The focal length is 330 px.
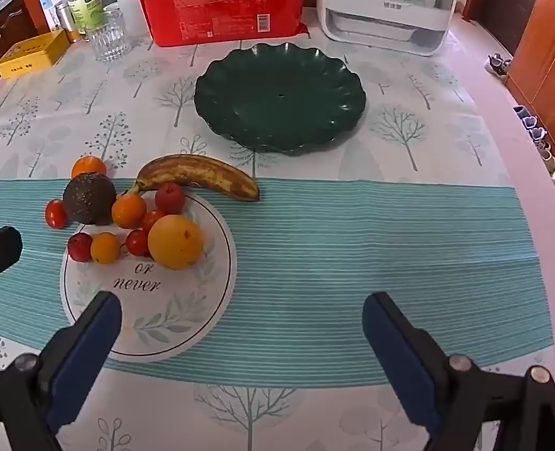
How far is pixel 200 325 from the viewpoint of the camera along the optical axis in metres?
0.295

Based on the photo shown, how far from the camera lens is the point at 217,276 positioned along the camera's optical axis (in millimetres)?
320

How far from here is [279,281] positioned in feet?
1.048

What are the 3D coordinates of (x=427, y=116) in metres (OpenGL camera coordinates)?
(0.237, 0.164, -0.443)

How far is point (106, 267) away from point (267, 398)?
21.7 cm

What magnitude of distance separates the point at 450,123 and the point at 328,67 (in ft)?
0.701

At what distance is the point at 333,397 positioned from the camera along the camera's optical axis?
0.870 ft

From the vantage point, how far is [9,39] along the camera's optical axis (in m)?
1.076

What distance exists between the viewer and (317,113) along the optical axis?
424mm

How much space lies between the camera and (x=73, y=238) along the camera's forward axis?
0.301m

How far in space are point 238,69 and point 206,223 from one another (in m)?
0.270

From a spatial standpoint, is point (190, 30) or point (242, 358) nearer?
point (242, 358)

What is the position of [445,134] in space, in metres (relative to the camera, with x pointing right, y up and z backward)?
(0.256, 0.130, -0.425)

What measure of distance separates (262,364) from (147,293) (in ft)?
0.441

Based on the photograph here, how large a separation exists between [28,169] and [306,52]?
0.483m

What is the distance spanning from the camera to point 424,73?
50.1cm

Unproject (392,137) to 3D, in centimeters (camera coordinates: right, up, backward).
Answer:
(16.2, 11.8, -41.6)

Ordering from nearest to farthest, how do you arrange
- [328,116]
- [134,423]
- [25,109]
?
[134,423] < [328,116] < [25,109]

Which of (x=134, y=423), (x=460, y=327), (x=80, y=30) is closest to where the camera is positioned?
(x=134, y=423)

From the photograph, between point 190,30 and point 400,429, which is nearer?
point 400,429

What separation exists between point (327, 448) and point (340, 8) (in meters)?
0.617

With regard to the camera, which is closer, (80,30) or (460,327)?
(460,327)

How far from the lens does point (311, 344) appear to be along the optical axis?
11.41 inches
